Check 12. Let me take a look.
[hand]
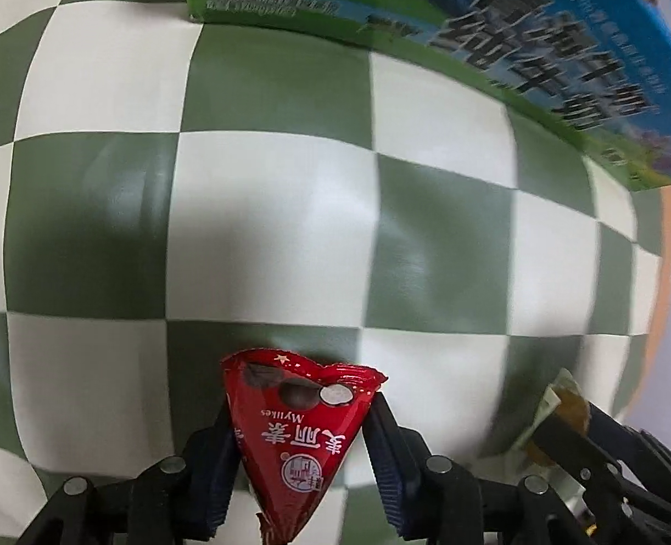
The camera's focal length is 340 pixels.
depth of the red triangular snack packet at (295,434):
8 cm.
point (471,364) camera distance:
14 cm.
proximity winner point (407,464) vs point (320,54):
Point (407,464).
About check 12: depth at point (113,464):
9 cm.
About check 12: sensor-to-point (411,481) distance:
7 cm.
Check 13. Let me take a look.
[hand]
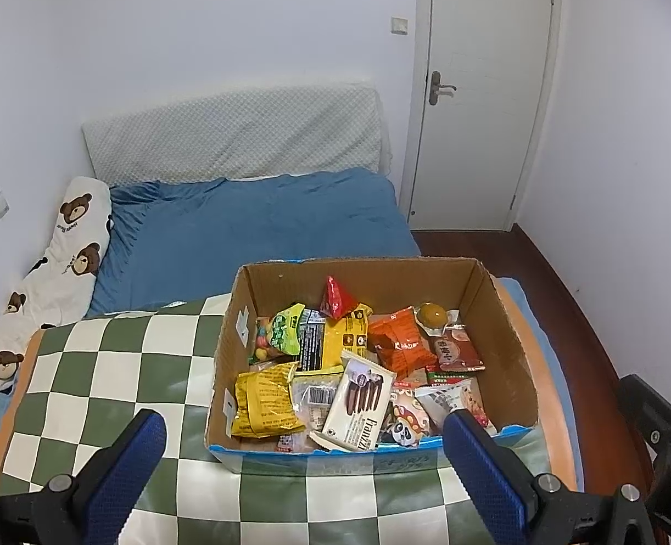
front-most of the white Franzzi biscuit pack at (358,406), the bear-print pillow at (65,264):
The white Franzzi biscuit pack.
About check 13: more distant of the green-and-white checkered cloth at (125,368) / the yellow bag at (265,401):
The green-and-white checkered cloth.
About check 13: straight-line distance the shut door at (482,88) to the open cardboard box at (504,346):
174 cm.
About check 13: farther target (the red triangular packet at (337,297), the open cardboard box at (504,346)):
The red triangular packet.
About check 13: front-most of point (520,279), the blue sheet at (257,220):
The blue sheet at (257,220).
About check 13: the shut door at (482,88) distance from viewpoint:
155 cm.
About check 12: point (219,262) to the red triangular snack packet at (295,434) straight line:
6 cm.
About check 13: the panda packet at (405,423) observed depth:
36 cm.
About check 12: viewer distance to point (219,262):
11 cm.
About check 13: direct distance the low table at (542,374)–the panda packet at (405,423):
23 cm.
